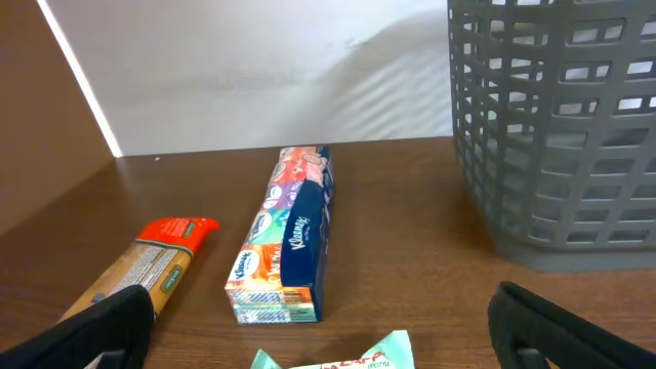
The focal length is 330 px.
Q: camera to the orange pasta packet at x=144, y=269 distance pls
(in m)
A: roughly 0.327m
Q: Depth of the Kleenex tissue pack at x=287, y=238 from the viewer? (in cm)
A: roughly 30.4cm
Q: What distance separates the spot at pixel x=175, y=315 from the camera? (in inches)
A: roughly 12.4in
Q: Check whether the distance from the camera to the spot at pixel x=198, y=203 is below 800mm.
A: yes
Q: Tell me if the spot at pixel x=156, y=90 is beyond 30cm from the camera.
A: yes
